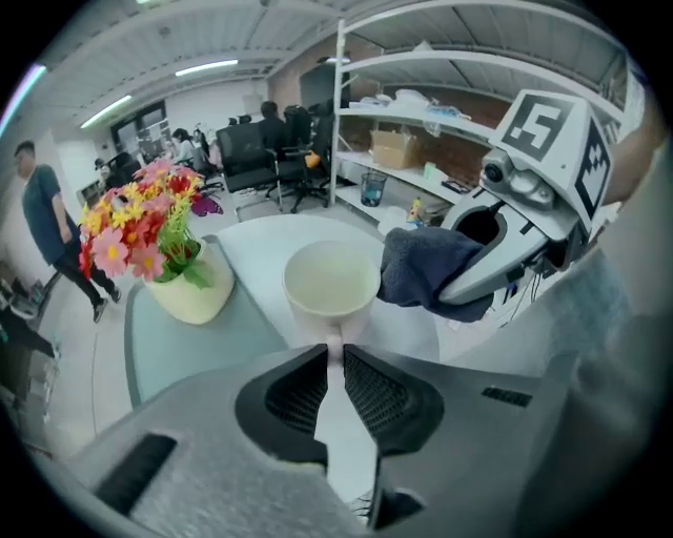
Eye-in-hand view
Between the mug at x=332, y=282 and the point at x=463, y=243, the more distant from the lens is the mug at x=332, y=282.
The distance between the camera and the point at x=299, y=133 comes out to 1646 mm.
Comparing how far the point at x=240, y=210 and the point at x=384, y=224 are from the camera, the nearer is the point at x=384, y=224.
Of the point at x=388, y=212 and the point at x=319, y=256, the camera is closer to the point at x=319, y=256.
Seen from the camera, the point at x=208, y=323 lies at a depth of 171 mm.
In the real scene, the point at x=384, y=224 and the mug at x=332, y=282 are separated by 1106 mm, point to point.
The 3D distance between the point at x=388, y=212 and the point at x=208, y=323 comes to 1192 mm.
